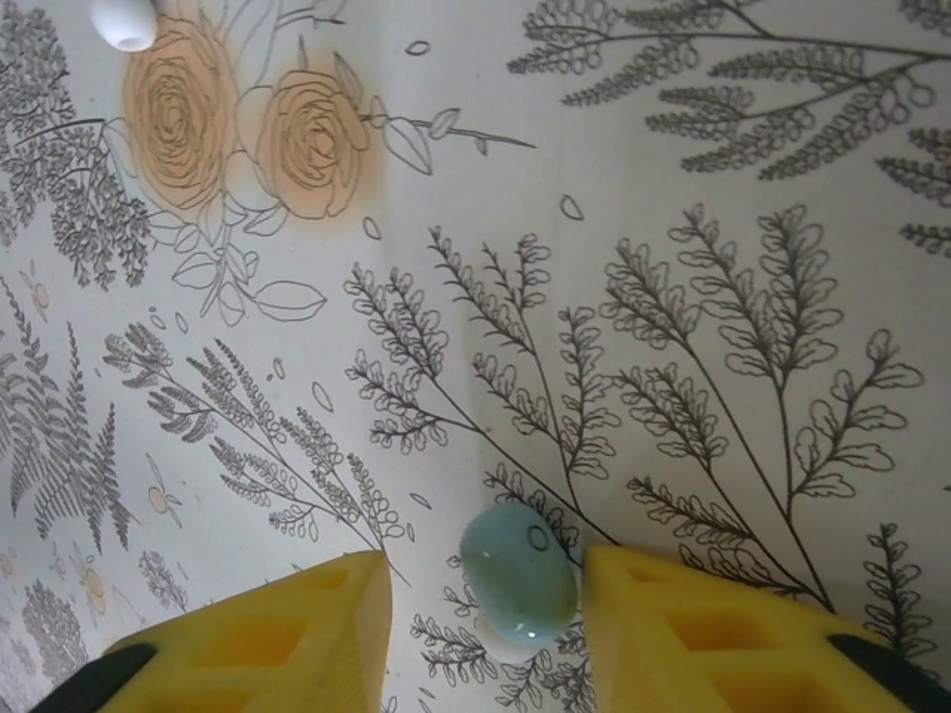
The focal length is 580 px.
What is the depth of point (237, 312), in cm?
12.7
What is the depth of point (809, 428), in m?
0.07
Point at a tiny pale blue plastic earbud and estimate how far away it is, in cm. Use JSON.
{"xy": [516, 568], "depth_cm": 9.1}
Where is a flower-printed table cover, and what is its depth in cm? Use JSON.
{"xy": [364, 271], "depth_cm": 10.6}
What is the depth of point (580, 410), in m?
0.09
